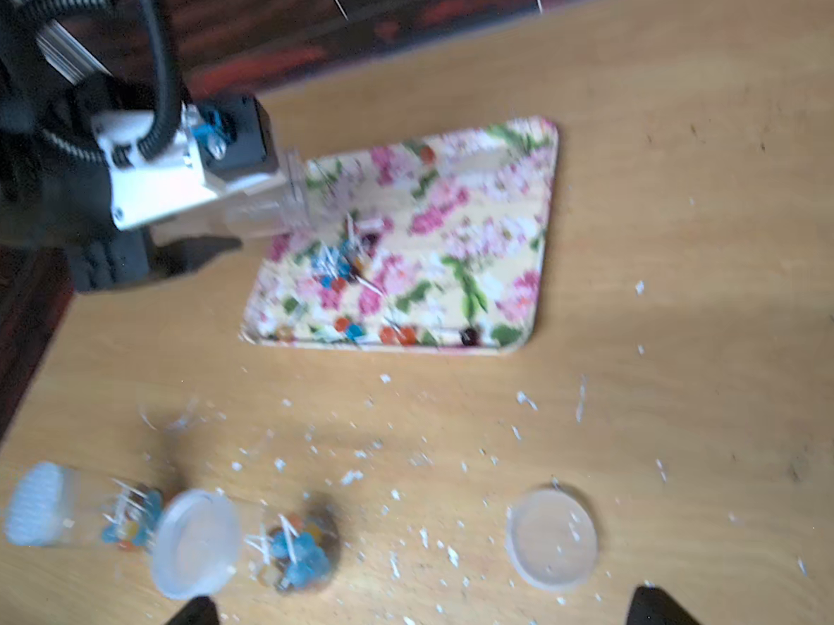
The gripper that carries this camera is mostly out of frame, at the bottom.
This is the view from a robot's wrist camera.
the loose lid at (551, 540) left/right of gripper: right
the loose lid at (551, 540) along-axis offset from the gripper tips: 15.4 cm
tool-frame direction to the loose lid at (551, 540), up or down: down
